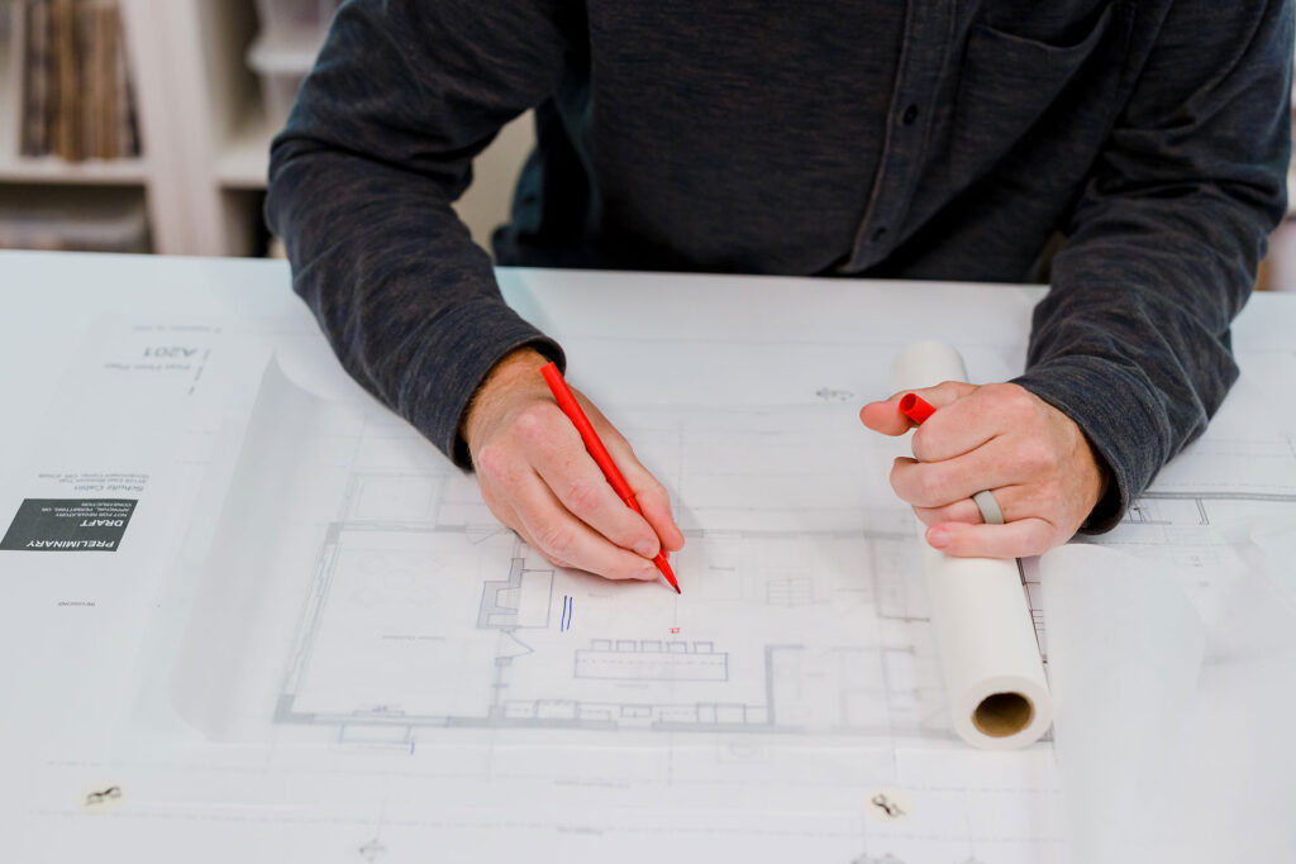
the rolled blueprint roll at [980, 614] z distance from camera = 95 cm
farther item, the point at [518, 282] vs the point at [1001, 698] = the point at [518, 282]
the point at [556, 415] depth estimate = 103 cm
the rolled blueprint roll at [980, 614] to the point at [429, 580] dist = 30 cm
